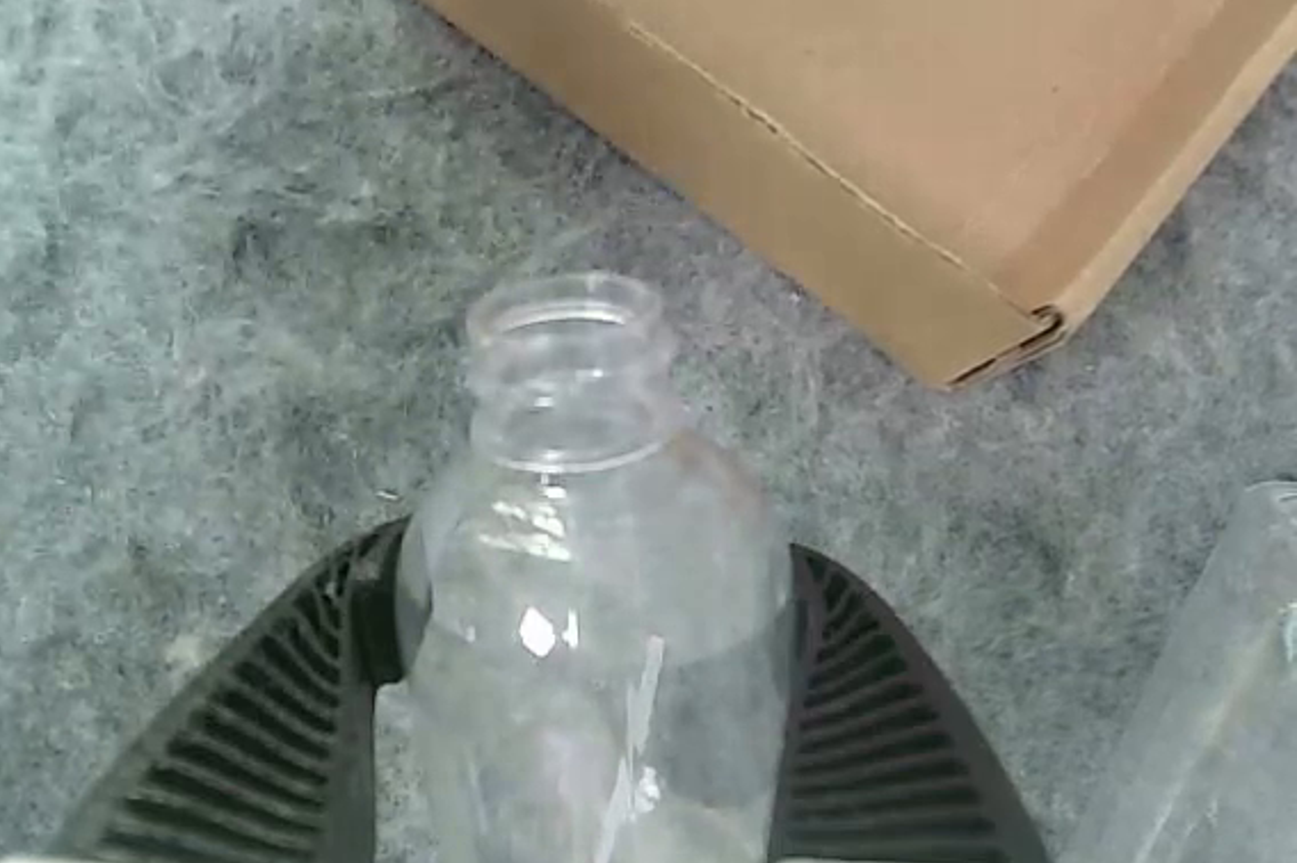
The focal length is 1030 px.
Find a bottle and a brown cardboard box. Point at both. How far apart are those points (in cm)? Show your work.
Bottle: pixel (594, 567), depth: about 11.3 cm
Brown cardboard box: pixel (944, 76), depth: about 21.4 cm
Gap in the image plane: about 11.2 cm
Depth gap = 21.4 - 11.3 = 10.1 cm
Straight-line distance = sqrt(gap in the image plane^2 + depth gap^2) = sqrt(11.2^2 + 10.1^2) = 15.1 cm
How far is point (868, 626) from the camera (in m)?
0.111
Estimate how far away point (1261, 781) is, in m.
0.193
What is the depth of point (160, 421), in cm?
20.8
